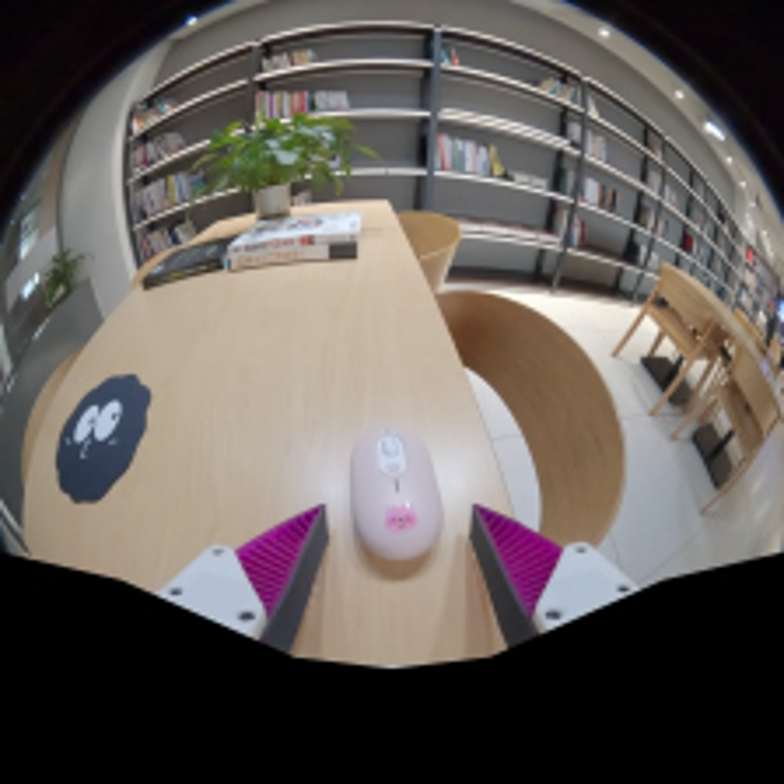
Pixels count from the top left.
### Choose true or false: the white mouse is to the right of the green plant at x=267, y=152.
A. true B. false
A.

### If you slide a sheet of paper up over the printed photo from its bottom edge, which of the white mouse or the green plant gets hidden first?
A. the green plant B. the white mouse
B.

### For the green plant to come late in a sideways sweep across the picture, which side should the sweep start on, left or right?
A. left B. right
B.

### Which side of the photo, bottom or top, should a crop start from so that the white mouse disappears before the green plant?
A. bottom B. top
A.

